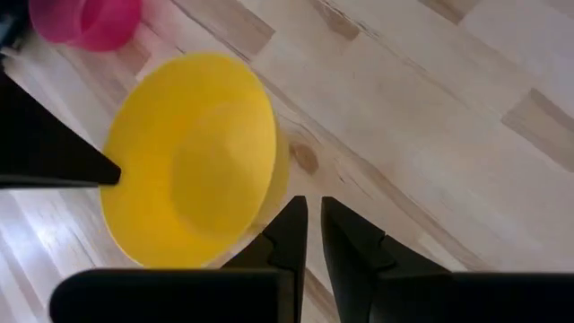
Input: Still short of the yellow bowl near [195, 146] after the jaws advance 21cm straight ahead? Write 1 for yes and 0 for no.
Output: 0
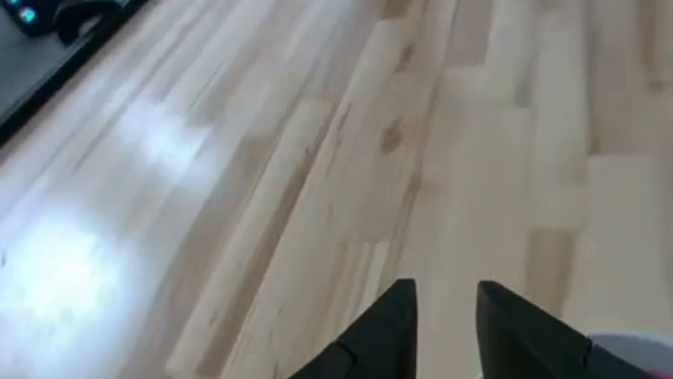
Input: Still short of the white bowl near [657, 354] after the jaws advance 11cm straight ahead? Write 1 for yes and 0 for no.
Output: 0
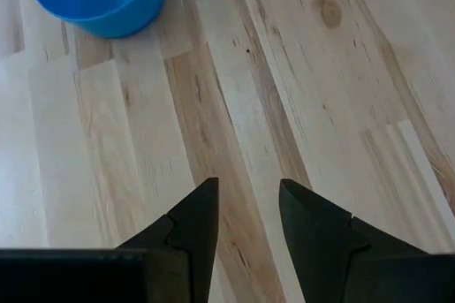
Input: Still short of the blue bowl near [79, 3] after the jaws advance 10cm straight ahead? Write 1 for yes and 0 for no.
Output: 1
